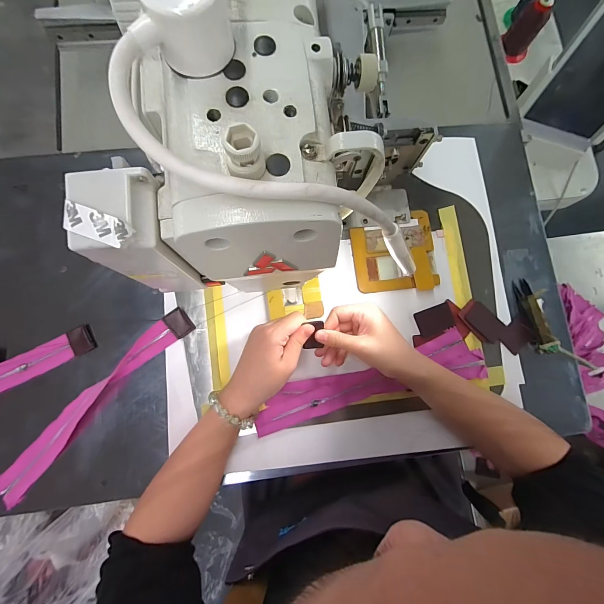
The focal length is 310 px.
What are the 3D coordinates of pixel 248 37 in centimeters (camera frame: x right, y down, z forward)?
(-3.0, -14.8, 17.3)

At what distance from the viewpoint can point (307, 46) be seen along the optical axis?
17.8 cm

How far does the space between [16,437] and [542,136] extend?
0.954 meters

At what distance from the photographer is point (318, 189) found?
6.13 inches

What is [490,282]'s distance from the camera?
0.432 m

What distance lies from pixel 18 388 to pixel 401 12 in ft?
2.349

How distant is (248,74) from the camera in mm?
171

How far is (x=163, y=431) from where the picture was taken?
0.383 meters

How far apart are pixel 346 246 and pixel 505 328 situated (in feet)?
0.799

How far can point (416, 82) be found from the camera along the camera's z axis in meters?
0.493

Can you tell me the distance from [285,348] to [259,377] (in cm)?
4.2

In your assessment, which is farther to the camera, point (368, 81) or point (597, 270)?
point (597, 270)

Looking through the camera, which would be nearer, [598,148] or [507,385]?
[507,385]

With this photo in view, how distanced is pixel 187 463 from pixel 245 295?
0.203 meters

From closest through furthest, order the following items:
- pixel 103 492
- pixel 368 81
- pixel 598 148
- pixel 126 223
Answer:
pixel 126 223, pixel 368 81, pixel 103 492, pixel 598 148

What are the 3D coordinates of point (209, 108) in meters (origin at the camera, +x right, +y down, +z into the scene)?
(-0.050, -0.104, 0.165)

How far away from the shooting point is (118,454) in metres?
0.379

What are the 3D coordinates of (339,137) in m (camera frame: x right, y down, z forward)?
(0.021, -0.089, 0.167)

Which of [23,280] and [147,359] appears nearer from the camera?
[147,359]

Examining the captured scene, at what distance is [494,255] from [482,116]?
22.9 centimetres

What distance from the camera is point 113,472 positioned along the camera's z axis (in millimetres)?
376

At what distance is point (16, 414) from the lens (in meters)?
0.379

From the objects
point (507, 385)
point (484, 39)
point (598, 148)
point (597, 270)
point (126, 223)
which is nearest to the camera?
point (126, 223)
